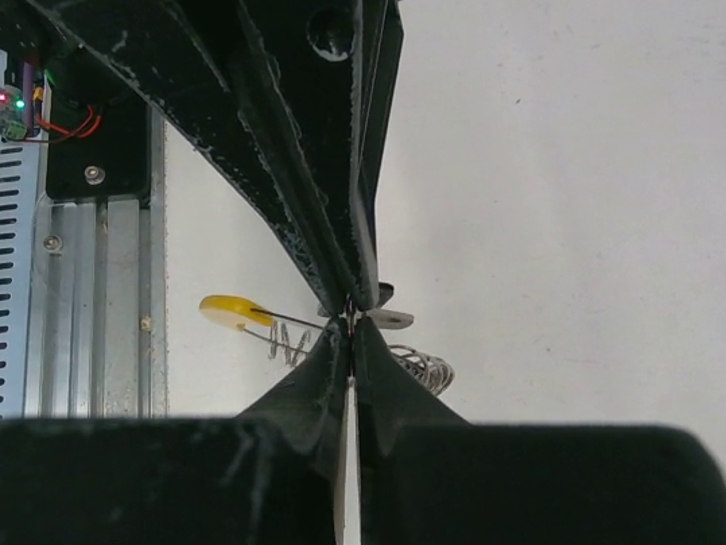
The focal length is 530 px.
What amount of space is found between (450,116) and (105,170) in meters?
0.257

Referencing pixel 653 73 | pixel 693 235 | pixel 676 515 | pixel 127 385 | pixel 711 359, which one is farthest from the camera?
pixel 653 73

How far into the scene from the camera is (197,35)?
3.20 inches

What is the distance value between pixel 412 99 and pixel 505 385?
0.732ft

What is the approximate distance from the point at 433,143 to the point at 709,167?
0.708 ft

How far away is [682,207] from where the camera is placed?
392mm

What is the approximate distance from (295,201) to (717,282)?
0.378m

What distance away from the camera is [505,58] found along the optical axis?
420mm

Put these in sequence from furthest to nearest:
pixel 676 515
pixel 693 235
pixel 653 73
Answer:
pixel 653 73 > pixel 693 235 > pixel 676 515

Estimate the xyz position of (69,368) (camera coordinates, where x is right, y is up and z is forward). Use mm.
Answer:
(-189, -62, 334)

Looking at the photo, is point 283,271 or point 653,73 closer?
point 283,271

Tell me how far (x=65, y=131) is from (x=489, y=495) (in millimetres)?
421

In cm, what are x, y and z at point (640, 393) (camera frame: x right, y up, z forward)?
(18.5, -8.0, 35.1)

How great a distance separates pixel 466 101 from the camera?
16.00 inches

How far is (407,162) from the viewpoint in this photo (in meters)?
0.388

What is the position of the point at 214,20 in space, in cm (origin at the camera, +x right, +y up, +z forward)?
(-2.3, 4.0, 8.1)

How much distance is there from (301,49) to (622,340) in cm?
34.4

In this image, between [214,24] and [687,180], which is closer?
[214,24]

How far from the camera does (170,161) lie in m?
0.376

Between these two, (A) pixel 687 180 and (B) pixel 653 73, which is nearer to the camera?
(A) pixel 687 180

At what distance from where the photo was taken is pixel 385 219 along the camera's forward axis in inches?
14.75

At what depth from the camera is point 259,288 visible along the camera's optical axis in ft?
1.158

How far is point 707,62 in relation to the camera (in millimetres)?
431
